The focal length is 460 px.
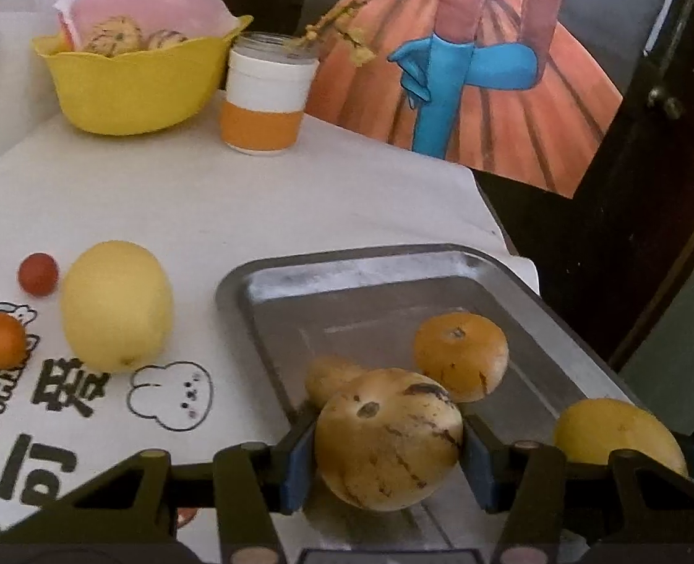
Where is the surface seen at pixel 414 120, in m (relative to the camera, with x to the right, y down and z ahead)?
(0.114, -0.285, 0.763)

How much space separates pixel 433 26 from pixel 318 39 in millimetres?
398

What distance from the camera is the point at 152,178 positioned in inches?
13.59

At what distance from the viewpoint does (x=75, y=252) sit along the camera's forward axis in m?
0.254

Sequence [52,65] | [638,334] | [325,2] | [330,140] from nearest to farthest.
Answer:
[52,65]
[330,140]
[325,2]
[638,334]

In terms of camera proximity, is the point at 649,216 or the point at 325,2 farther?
the point at 649,216

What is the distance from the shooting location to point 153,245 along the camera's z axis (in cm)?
27.7

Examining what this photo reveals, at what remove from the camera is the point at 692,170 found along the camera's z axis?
65.7 centimetres

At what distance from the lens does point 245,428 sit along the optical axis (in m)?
0.191

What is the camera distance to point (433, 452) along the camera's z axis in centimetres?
12.2

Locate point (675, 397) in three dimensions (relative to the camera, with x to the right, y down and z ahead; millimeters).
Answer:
(574, 197, 635)

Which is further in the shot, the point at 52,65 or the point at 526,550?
the point at 52,65

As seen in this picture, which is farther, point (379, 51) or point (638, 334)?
point (638, 334)

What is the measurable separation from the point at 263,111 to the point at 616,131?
0.715m

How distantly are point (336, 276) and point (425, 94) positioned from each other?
0.568 metres

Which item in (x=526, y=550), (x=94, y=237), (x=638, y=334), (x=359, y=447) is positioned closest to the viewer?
(x=526, y=550)

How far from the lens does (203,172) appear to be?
1.213 ft

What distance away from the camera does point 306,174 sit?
16.11 inches

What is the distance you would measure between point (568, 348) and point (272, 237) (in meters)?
0.211

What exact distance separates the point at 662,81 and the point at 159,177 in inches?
34.93

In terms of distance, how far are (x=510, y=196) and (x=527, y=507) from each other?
862 millimetres

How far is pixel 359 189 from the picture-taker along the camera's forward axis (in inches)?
16.18

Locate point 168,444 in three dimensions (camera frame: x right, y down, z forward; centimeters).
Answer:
(-7.6, 6.7, 17.4)
